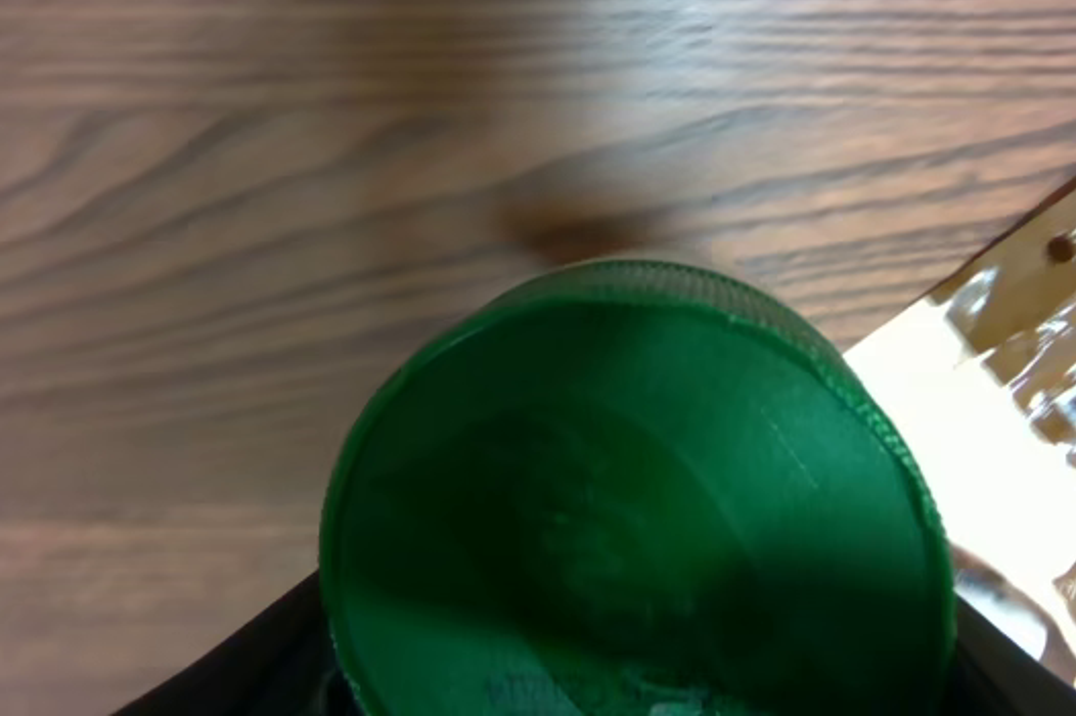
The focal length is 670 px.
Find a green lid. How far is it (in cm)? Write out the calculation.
Location: (633, 539)
Edges: (330, 487), (925, 487)
Apparent size = 925 − 330 = 595 px
Physical size ≈ 5.9 cm
Distance = focal length × physical size ÷ apparent size = 670 × 5.9 ÷ 595 = 6.6 cm
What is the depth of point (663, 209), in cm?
17.9
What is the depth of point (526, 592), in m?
0.070
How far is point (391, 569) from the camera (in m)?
0.070
